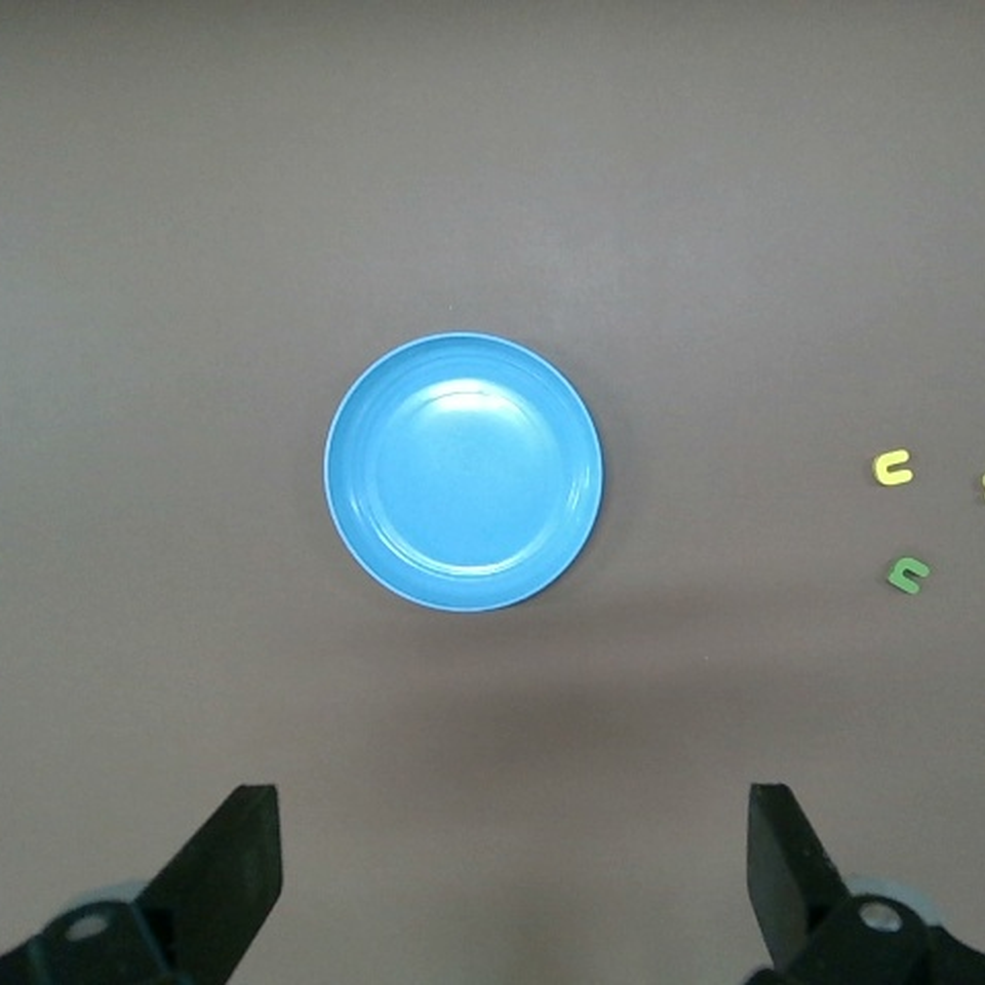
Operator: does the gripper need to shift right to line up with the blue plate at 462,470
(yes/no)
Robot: no
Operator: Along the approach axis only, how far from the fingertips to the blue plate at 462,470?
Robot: 421 mm
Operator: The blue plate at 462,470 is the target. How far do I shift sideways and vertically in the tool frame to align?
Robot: left: 66 mm / up: 48 mm
